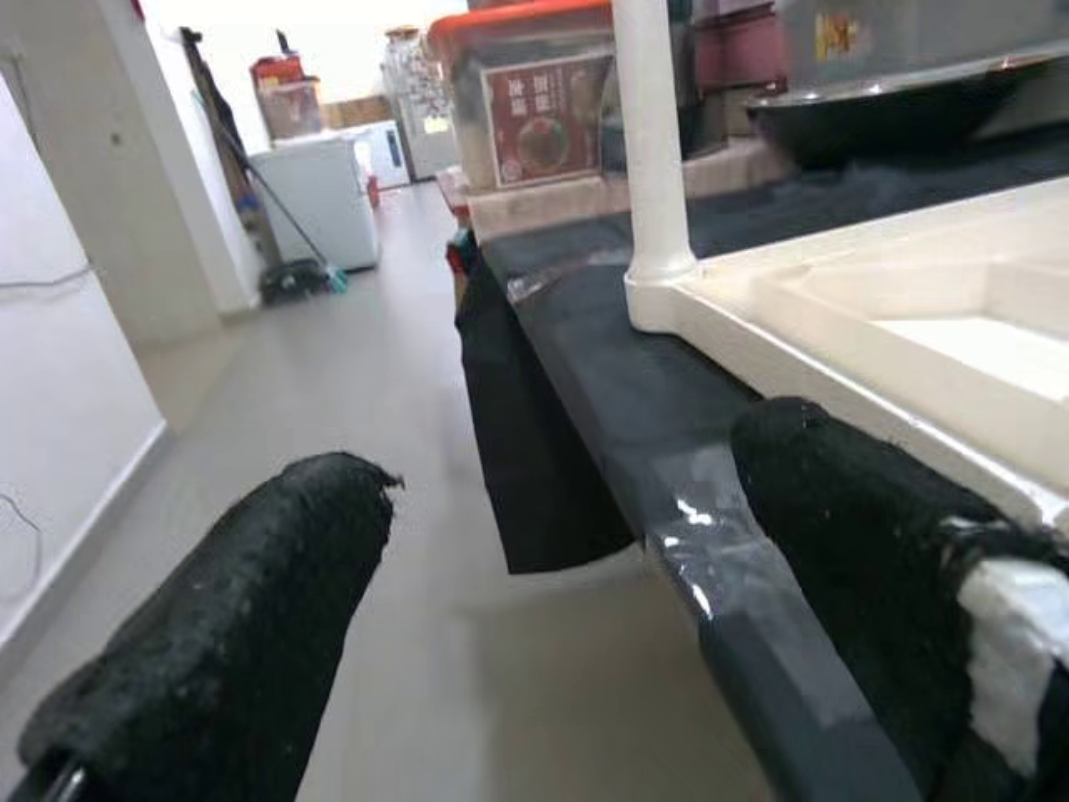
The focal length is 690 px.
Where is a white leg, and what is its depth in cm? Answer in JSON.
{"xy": [665, 259], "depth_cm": 45.2}
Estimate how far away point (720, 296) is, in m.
0.44
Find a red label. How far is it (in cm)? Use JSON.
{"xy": [543, 104], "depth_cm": 116.3}
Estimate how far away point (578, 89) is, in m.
1.16
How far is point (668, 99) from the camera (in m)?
0.41
